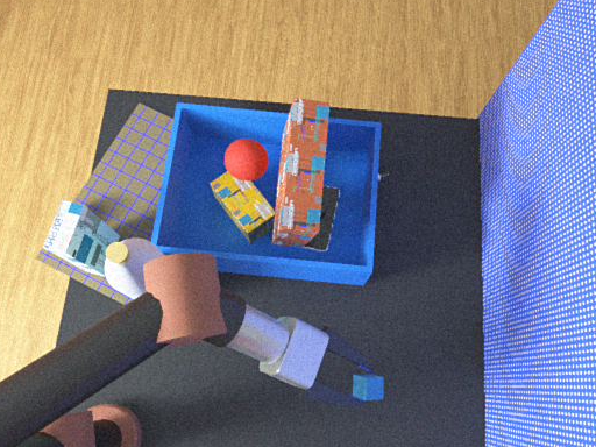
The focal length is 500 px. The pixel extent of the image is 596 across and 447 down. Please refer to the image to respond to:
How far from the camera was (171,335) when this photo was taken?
0.58m

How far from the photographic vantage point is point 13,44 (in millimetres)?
2267

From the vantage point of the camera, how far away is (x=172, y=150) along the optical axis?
95.8cm

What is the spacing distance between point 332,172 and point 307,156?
263mm

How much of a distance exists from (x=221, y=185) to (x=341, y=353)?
41.6 cm

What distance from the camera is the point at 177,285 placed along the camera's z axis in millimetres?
598

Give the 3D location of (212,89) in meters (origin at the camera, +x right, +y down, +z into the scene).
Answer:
(-0.372, -0.583, 2.212)

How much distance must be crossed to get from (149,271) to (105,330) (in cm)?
8.5

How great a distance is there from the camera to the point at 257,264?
91.9 cm

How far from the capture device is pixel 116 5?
7.674 feet

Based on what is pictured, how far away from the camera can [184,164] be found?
1.05 metres

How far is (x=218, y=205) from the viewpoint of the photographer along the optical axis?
1.05 metres

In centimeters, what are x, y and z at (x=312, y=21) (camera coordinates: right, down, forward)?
(6.6, -92.0, 232.8)

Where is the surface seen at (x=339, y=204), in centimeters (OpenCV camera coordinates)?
(8.7, -4.0, 105.4)

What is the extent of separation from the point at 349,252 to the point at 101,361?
0.57m

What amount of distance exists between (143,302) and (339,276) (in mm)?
435

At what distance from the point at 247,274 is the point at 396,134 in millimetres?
449

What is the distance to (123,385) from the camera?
0.94 meters
